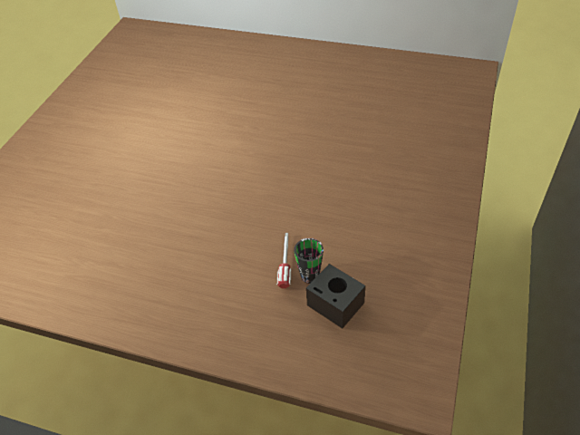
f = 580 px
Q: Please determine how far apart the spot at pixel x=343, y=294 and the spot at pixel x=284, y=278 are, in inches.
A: 4.8
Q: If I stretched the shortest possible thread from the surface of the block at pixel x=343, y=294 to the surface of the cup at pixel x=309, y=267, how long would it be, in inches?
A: 0.5
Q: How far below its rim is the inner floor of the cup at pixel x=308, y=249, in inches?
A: 2.9
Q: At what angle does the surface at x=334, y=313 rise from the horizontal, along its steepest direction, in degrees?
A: 89
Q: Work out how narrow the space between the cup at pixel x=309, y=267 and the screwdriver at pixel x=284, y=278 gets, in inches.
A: 0.6
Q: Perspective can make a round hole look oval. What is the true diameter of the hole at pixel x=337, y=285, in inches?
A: 1.3
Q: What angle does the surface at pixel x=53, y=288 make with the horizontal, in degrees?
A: 0
